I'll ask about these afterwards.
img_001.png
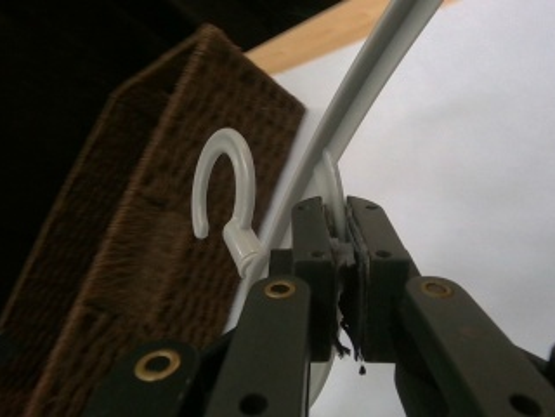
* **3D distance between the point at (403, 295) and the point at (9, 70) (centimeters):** 123.9
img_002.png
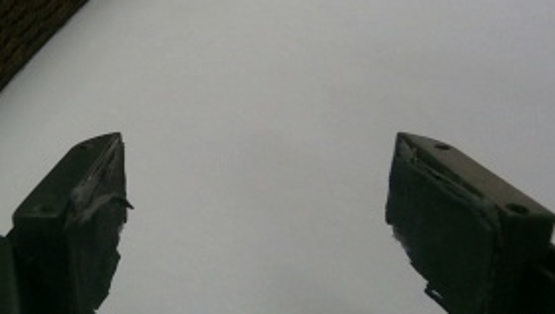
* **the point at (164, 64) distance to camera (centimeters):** 28.6
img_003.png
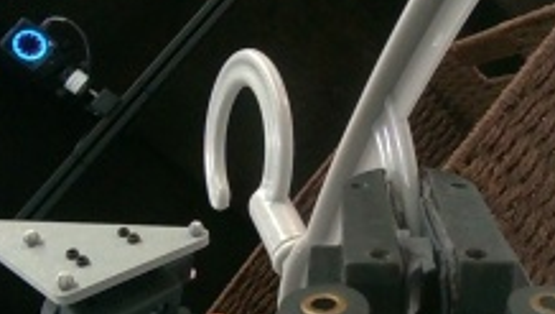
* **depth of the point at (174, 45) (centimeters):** 119.2
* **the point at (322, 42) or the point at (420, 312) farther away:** point at (322, 42)
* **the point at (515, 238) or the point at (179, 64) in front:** point at (515, 238)
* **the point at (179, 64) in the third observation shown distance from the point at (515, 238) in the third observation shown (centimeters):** 97.6
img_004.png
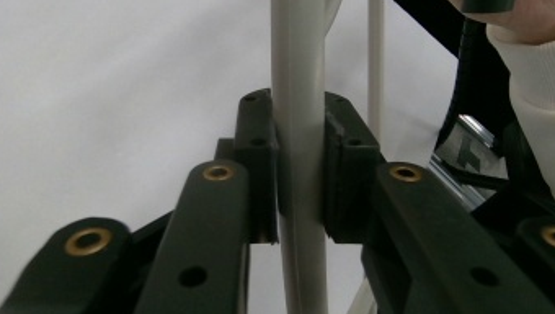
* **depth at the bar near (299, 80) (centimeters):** 9.1
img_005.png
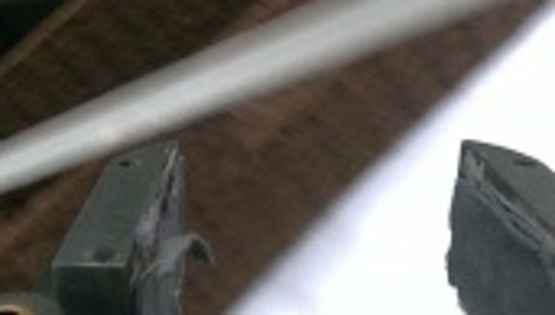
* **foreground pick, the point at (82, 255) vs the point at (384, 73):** point at (82, 255)
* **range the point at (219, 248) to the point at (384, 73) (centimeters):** 12.8
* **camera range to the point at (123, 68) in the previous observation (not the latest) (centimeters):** 24.0
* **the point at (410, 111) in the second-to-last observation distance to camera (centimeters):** 36.5
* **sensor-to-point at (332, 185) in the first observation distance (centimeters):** 10.7
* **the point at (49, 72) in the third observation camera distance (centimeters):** 114.0
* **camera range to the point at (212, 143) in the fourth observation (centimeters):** 24.8
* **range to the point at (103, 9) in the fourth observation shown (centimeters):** 25.2
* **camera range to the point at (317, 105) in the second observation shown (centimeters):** 23.5
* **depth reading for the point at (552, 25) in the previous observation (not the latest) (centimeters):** 19.3
